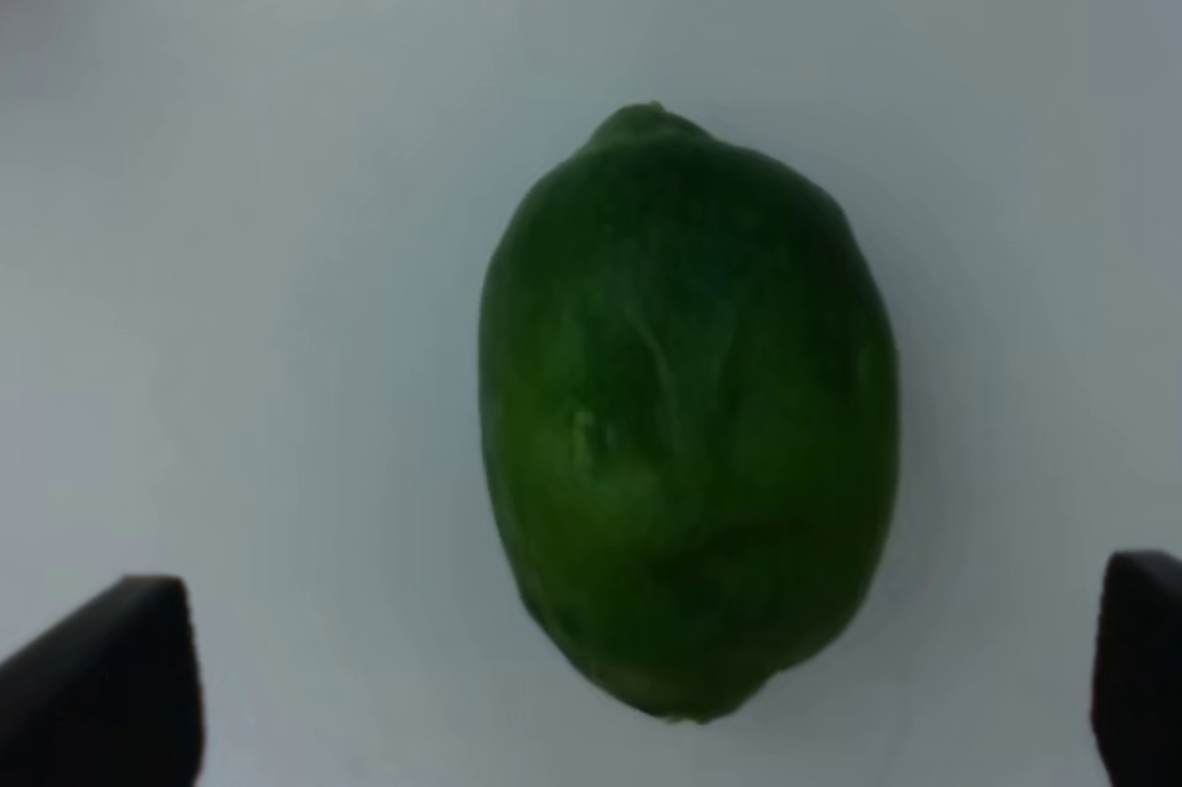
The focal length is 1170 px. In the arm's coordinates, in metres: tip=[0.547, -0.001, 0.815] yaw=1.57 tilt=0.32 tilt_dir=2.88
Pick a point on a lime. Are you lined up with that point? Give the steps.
Lime: at (690, 407)
Going straight down, the gripper lands at: (623, 554)
Gap right in the picture ≈ 0.008 m
Gap up in the picture ≈ 0.018 m
Picture right, in the arm's axes = (cos(yaw), sin(yaw)) = (cos(1.57), sin(1.57)) = (0.001, 1.000)
Picture up, in the arm's axes = (-sin(yaw), cos(yaw)) = (-1.000, 0.001)
Move = gap right · picture right + gap up · picture up = 0.008 · (0.001, 1.000) + 0.018 · (-1.000, 0.001) = (-0.018, 0.008) m
New position = tip + move = (0.547, -0.001) + (-0.018, 0.008) = (0.529, 0.007) m
Distance to move = √((-0.018)² + 0.008²) = 0.01970 m
Lined up (within 0.02 m)? 0.01970 < 0.02, so yes
